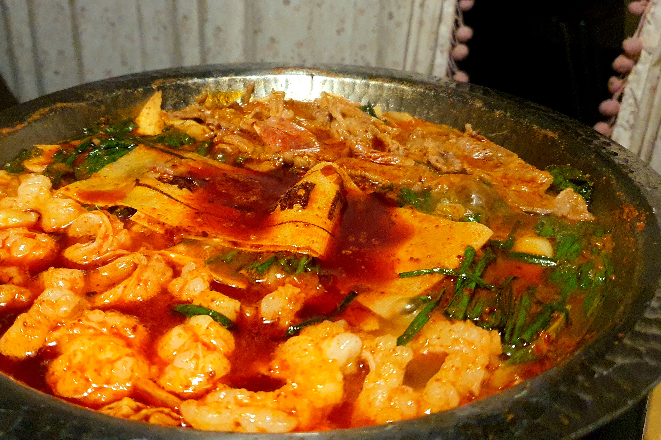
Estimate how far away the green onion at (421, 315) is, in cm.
20.3
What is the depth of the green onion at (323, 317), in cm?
20.4
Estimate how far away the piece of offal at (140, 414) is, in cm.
17.0
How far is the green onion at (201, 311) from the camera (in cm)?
20.5
